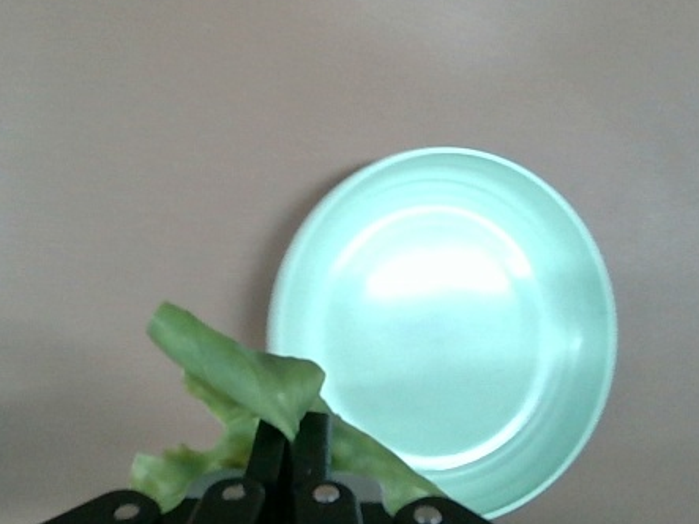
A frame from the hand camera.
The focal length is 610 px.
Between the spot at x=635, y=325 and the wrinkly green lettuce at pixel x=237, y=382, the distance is 0.312 m.
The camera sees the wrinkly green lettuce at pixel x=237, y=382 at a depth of 0.153 m.
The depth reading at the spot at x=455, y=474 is 0.331 m.
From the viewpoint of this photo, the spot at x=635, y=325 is 0.387 m away.
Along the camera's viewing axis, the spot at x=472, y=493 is 0.330 m out.
